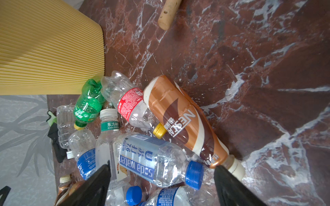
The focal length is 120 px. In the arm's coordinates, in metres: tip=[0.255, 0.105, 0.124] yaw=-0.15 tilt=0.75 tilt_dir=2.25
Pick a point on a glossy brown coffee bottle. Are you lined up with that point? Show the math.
Glossy brown coffee bottle: pixel (178, 121)
Going straight down, the gripper lands at: (190, 145)
Offset right in the image ≈ -0.012 m
Offset up in the image ≈ 0.030 m
Image right, in the arm's axes = (cos(yaw), sin(yaw)) = (cos(-0.15), sin(-0.15)) = (0.989, -0.149)
Image up, in the arm's axes = (-sin(yaw), cos(yaw)) = (0.149, 0.989)
Move = offset right · image right + offset up · image up = -0.012 · (0.989, -0.149) + 0.030 · (0.149, 0.989) = (-0.007, 0.031) m
Target = tip + move = (0.255, 0.105) + (-0.007, 0.031) = (0.248, 0.136) m
Distance to move = √((-0.007)² + 0.031²) = 0.032 m
Lined up (within 0.02 m)? 0.032 ≥ 0.02, so no
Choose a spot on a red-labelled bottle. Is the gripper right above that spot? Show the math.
Red-labelled bottle: pixel (132, 105)
Going straight down, the gripper lands at: (190, 145)
Offset right in the image ≈ -0.101 m
Offset up in the image ≈ 0.050 m
Image right, in the arm's axes = (cos(yaw), sin(yaw)) = (cos(-0.15), sin(-0.15)) = (0.989, -0.149)
Image up, in the arm's axes = (-sin(yaw), cos(yaw)) = (0.149, 0.989)
Move = offset right · image right + offset up · image up = -0.101 · (0.989, -0.149) + 0.050 · (0.149, 0.989) = (-0.092, 0.064) m
Target = tip + move = (0.255, 0.105) + (-0.092, 0.064) = (0.163, 0.169) m
Distance to move = √((-0.092)² + 0.064²) = 0.112 m
Lined up (within 0.02 m)? 0.112 ≥ 0.02, so no
